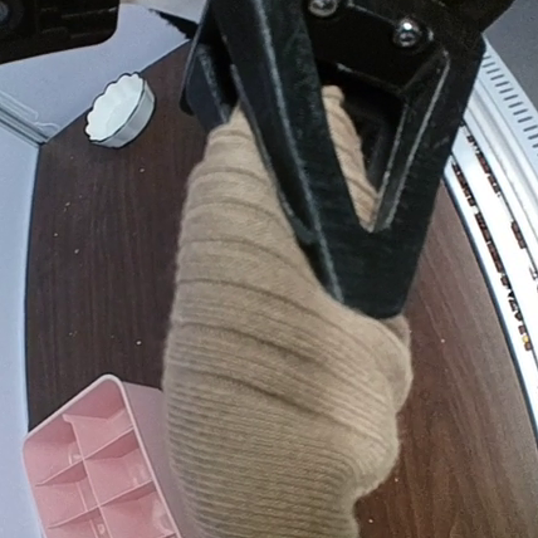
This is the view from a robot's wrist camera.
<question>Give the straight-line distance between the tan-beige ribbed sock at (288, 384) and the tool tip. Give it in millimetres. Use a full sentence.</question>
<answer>From the end effector fingertips to the tan-beige ribbed sock at (288, 384) it is 48 millimetres.</answer>
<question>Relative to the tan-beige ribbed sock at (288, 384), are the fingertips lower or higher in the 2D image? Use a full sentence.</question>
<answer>The fingertips are lower in the 2D image.</answer>
